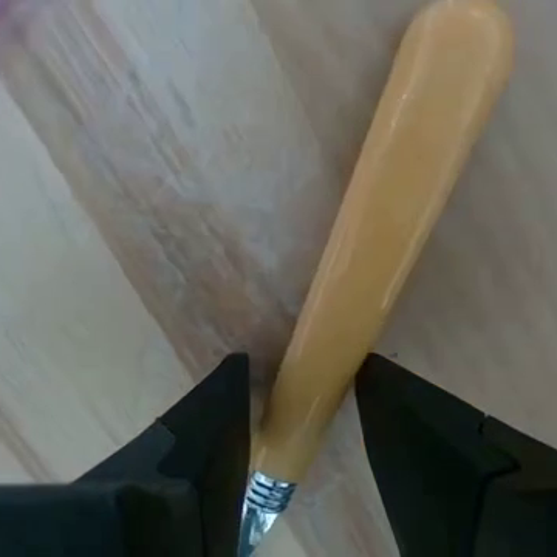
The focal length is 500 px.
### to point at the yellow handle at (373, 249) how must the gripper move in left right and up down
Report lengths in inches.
right 0.5 inches, up 1.1 inches

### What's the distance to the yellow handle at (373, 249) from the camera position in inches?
3.7 inches

